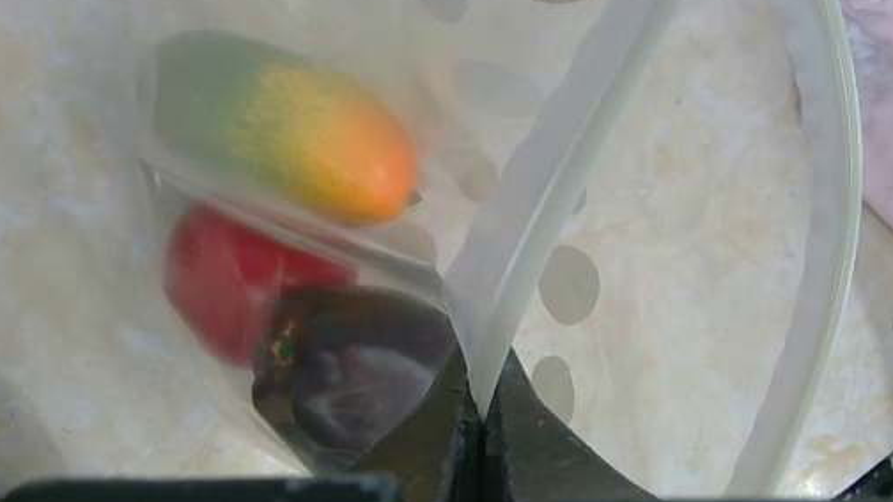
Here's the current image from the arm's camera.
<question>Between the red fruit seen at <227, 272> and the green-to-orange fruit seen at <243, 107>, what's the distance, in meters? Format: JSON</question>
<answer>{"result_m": 0.064}</answer>
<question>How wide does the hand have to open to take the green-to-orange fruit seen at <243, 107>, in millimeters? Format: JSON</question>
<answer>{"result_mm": 53}</answer>
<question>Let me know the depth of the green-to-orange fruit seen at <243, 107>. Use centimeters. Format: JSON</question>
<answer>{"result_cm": 26.5}</answer>
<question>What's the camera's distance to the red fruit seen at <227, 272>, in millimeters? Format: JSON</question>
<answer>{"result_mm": 269}</answer>
